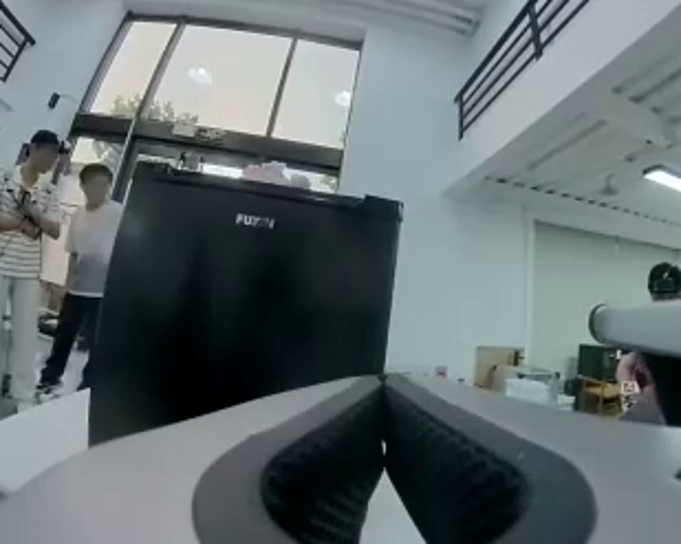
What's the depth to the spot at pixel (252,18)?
Roughly 141.6 in
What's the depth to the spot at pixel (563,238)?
Roughly 141.6 in
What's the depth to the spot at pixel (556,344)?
Roughly 137.0 in
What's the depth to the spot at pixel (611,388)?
Roughly 98.6 in
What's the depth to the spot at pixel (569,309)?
Roughly 138.9 in
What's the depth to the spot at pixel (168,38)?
Roughly 141.4 in
